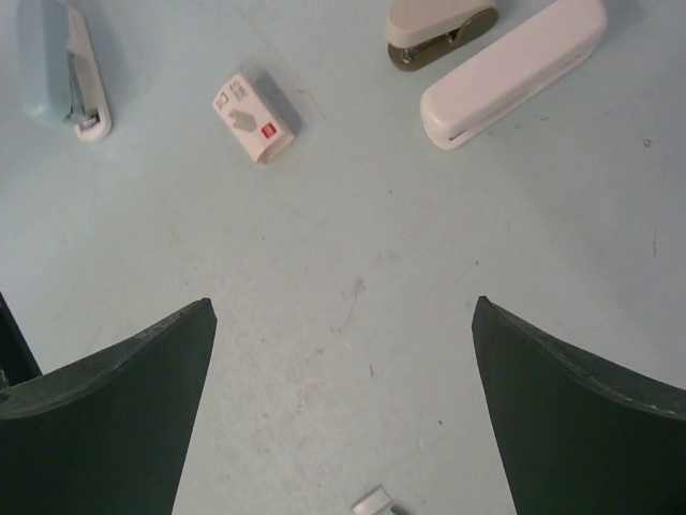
- Distance the end effector must still advance to draw level with the white stapler @ (432, 26)?
- 17.8 cm
- If we only count the gripper's forward direction, how far is the small white labelled box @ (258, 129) from the fingertips?
- 17.4 cm
- Which side would I find the white stapler @ (432, 26) on relative to my fingers, left or right?
- Right
- Find the left/right offset of the small white labelled box relative to the tips of the gripper.
- Left: 5.6 cm
